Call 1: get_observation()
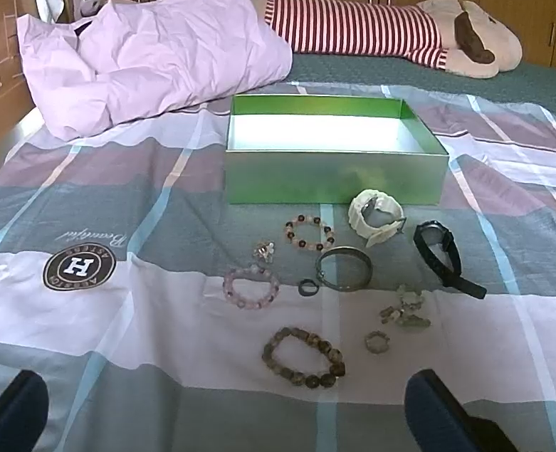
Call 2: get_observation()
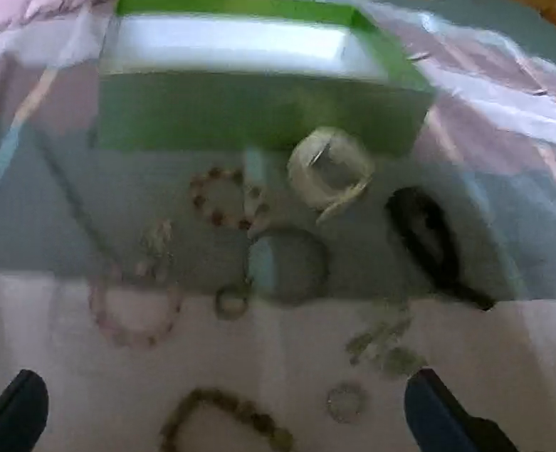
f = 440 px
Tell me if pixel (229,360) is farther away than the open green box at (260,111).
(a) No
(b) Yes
a
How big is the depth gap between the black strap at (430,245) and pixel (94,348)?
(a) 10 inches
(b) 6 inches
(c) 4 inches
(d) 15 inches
c
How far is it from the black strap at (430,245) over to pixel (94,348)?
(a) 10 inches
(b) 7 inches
a
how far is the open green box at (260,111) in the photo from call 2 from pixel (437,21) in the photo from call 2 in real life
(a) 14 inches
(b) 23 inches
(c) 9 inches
b
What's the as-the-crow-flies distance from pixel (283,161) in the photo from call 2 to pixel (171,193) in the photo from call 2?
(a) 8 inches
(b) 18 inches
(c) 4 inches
c
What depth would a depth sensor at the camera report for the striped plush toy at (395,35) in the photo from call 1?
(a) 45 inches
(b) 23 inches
a
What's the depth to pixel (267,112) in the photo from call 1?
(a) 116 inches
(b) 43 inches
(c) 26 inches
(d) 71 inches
c
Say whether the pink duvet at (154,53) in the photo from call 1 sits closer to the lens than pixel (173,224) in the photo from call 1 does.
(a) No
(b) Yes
a
